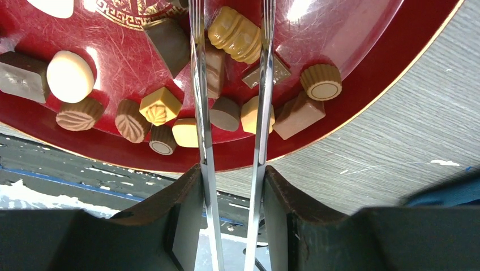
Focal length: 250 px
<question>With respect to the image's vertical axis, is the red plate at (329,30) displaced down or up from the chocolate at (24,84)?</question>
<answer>up</answer>
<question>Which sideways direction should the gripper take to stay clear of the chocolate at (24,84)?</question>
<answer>right</answer>
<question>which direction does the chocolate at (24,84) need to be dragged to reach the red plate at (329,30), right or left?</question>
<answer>right</answer>
